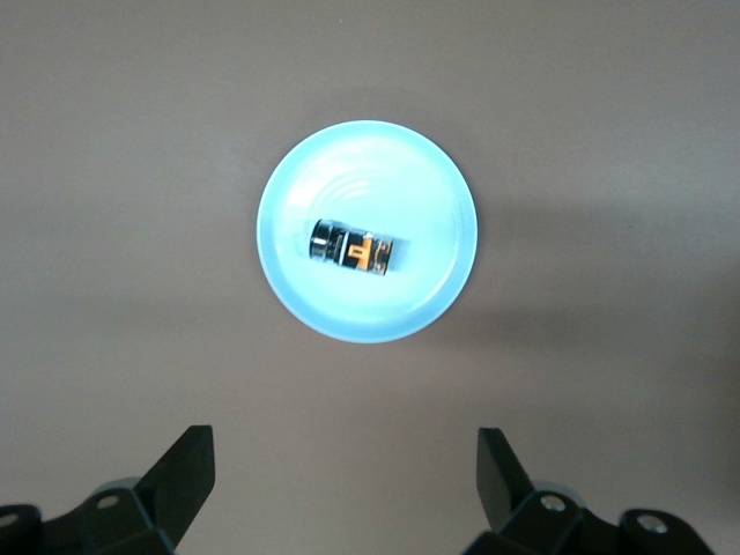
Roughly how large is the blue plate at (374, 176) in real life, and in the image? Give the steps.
Actual span ≈ 18.5 cm
Opposite edges: (367, 121), (367, 342)
Span in pixels = 342 − 121 = 221 px
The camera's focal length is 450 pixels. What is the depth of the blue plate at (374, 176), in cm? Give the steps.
Depth = focal length × actual span ÷ span in pixels = 450 × 18.5 ÷ 221 = 37.7 cm
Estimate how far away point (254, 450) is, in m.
0.437
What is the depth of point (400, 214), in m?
0.381
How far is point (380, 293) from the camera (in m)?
0.395
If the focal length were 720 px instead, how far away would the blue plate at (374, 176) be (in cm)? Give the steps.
Depth = focal length × actual span ÷ span in pixels = 720 × 18.5 ÷ 221 = 60.3 cm
